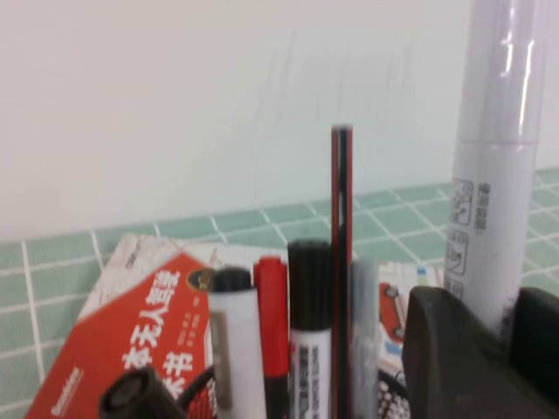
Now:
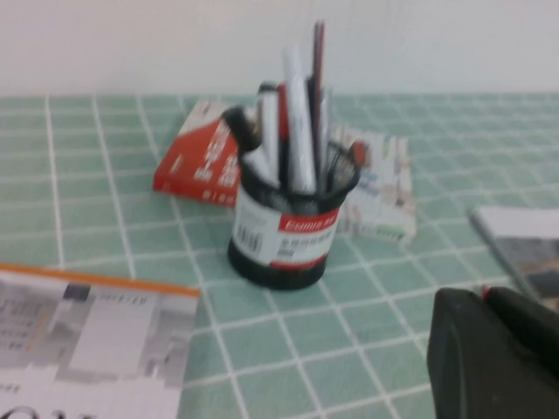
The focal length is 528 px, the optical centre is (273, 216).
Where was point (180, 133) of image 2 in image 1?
[84, 310]
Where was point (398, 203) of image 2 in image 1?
hidden
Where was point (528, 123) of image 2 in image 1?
out of view
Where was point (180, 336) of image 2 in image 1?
out of view
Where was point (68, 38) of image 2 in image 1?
out of view
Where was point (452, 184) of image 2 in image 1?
hidden
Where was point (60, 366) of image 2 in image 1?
out of view
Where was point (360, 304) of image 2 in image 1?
out of view
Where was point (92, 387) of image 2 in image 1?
out of view
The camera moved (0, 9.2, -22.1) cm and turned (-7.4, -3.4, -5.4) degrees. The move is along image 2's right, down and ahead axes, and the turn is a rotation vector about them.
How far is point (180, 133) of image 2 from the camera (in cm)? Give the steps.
In image 1: (84, 310)
Lens distortion: small
With the camera's turn undone = (84, 310) rotated by (7.4, 3.4, 5.4) degrees = (116, 224)
Shift in y = 224 − 133 = 91 px
Pixels from centre = 224 − 216 = 8 px
Depth = (focal length × move down − pixels from centre × move ahead) / shift = (528 × 9.2 − 8 × (-22.1)) / 91 = (4857.6 − (-176.8)) / 91 = 5034.4 / 91 = 55.3 cm
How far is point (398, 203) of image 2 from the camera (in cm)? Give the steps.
In image 1: hidden, so can't triangulate
Depth ≈ 52.2 cm
